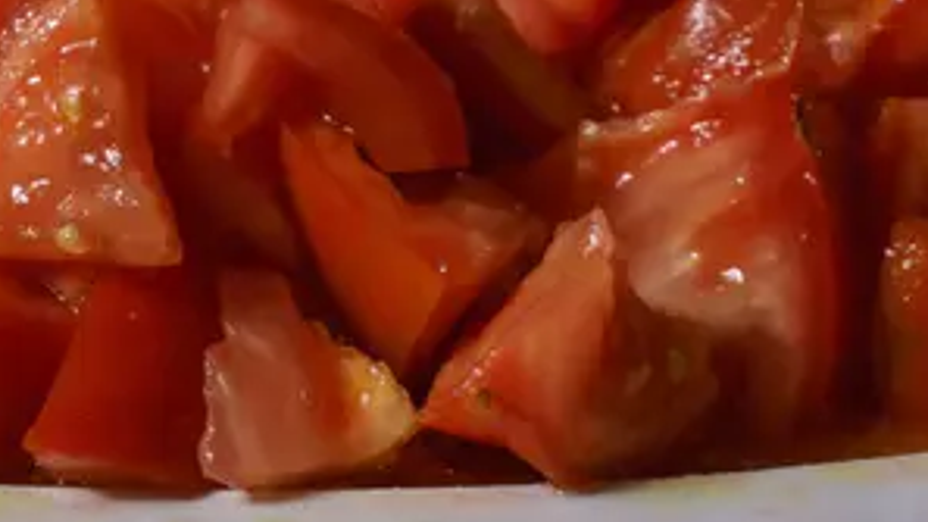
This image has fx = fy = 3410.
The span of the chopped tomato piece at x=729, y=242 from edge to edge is 2.8 cm.
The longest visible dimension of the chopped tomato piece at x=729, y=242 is 4.6 cm.
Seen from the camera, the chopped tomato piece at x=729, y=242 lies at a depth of 44.5 cm.
